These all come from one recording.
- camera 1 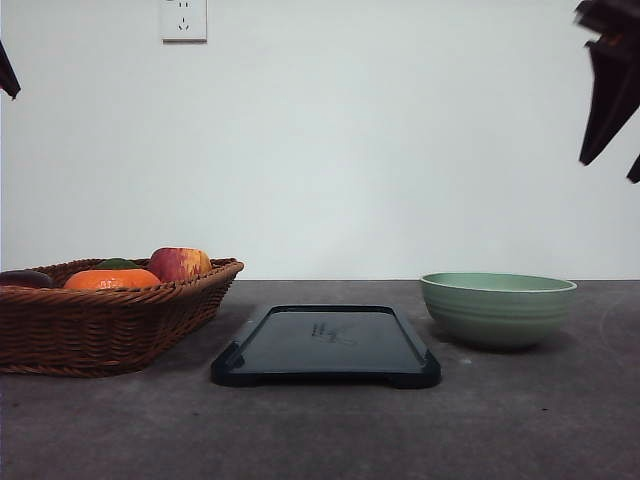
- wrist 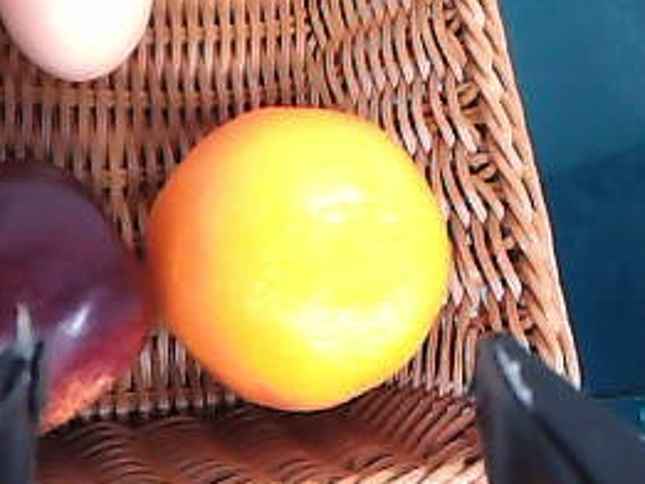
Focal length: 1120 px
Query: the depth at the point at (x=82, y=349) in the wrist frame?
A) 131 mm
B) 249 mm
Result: B
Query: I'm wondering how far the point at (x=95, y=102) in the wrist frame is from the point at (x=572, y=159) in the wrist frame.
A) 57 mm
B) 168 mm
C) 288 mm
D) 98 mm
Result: B
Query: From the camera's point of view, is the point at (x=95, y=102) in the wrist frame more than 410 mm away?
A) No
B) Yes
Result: A
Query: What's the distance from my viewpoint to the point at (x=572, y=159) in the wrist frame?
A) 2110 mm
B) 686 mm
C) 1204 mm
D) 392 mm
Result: D
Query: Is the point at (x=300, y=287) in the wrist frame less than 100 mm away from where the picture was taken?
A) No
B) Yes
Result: A
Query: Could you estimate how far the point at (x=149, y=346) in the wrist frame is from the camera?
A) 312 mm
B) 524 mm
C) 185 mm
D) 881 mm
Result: A
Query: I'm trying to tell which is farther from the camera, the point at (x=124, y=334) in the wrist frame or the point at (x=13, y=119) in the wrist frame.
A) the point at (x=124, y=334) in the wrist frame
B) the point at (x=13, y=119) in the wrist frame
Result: B
